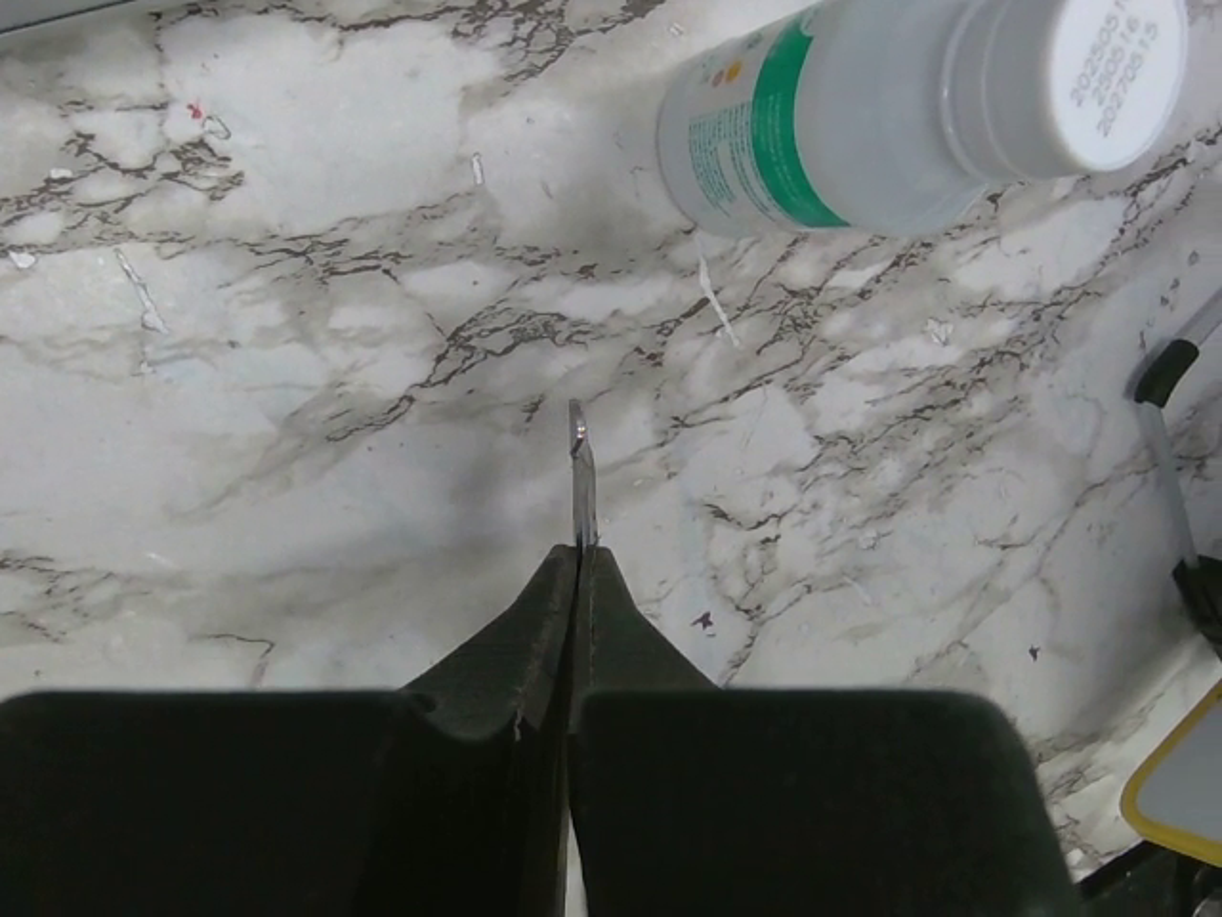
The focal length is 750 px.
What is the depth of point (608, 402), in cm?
19.4
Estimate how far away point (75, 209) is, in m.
0.142
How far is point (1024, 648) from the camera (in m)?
0.287
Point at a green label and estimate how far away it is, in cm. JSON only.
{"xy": [774, 106], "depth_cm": 14.0}
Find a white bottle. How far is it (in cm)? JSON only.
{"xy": [871, 115], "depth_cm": 12.3}
